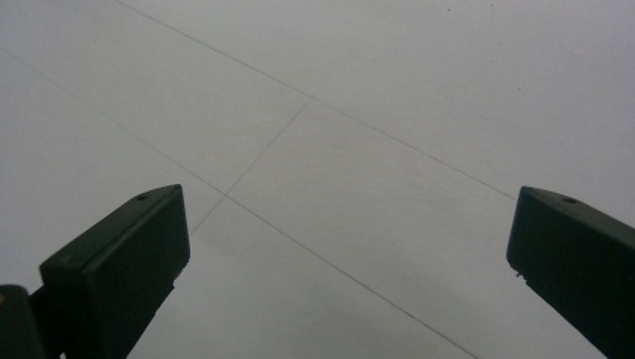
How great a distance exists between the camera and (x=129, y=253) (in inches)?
2.61

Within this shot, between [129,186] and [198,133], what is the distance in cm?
5.3

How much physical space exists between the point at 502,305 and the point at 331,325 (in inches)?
3.49

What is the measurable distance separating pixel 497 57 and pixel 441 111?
0.251 feet

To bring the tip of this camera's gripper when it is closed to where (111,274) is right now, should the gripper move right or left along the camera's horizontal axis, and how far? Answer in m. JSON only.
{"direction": "left", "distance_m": 0.048}

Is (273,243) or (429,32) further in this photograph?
(429,32)

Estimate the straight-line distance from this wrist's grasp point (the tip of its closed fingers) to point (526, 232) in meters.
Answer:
0.054

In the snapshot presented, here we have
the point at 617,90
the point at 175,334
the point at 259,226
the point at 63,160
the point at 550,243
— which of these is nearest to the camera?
the point at 550,243

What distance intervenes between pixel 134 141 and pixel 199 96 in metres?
0.054

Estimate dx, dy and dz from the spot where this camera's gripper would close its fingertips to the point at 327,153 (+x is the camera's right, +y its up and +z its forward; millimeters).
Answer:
(-2, 23, 98)

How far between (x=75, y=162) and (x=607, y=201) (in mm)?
329

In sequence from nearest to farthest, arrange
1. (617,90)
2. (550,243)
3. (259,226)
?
1. (550,243)
2. (259,226)
3. (617,90)

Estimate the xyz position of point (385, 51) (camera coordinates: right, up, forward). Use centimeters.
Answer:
(5.4, 10.0, 25.5)

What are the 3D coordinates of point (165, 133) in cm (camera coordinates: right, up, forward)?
(-10.1, 3.0, 21.7)

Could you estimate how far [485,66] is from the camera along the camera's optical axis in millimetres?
247

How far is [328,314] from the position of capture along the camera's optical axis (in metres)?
0.165

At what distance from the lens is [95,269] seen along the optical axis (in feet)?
0.185

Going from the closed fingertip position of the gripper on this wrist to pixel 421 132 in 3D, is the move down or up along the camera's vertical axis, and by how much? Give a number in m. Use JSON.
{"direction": "up", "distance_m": 0.038}

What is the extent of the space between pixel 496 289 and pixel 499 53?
0.185 meters

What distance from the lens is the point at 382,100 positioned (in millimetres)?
231

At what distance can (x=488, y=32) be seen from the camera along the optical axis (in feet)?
0.873

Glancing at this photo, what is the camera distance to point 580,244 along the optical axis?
0.070 metres

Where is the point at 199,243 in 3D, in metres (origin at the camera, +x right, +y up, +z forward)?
(-0.066, -0.036, 0.182)

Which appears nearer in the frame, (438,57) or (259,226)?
(259,226)

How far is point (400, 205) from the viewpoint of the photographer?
193mm

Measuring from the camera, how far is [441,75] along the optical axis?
243mm
